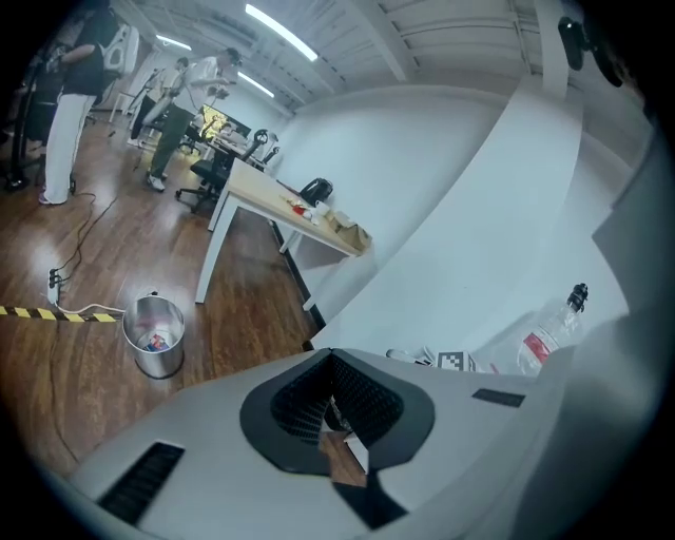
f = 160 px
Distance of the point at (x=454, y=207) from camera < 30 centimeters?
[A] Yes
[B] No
B
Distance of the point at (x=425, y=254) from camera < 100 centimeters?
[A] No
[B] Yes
B
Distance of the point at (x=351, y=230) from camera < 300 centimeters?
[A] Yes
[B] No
A
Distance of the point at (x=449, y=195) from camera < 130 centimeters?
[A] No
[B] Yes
B
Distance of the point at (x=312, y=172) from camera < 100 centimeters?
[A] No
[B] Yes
A
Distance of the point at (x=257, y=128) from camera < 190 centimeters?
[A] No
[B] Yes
A
